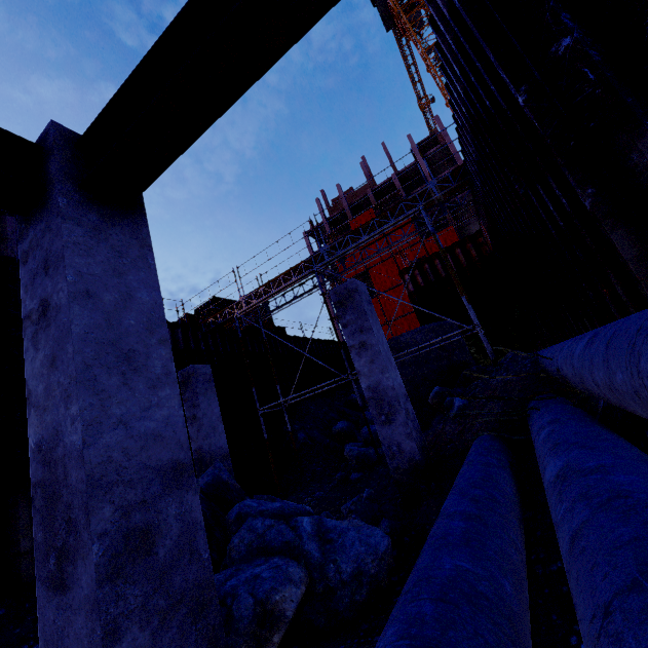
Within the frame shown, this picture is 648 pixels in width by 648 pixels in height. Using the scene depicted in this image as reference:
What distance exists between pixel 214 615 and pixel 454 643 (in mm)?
1279

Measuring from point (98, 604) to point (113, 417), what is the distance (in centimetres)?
83

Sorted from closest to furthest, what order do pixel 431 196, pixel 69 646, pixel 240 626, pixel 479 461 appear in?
pixel 69 646, pixel 240 626, pixel 479 461, pixel 431 196

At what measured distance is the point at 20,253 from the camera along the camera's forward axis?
90.4 inches

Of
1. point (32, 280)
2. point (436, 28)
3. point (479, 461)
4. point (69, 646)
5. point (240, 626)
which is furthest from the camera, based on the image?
point (436, 28)

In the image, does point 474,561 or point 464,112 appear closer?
point 474,561

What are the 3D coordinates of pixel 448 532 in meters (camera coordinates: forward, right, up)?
(2.31, 0.87, -1.47)

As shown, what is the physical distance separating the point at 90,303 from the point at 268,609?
2.93 m

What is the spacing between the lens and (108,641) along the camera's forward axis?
143 cm

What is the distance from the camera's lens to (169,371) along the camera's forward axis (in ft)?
7.32

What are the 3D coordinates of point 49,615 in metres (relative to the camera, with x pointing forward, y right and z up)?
(1.64, -1.37, -1.46)

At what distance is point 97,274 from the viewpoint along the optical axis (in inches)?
81.7

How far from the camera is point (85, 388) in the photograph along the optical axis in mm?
1761

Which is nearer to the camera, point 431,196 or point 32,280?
point 32,280

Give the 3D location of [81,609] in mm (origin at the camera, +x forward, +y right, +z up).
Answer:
(1512, -1116, -1316)

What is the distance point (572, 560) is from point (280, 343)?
18396 mm

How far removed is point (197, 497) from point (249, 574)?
1.89 meters

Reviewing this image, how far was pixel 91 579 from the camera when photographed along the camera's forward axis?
1.49 meters

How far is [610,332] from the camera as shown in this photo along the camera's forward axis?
6.60ft

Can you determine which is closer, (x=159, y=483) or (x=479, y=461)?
(x=159, y=483)

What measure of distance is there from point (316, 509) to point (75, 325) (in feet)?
26.7

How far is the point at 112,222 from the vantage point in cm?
233

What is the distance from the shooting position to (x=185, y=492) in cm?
198
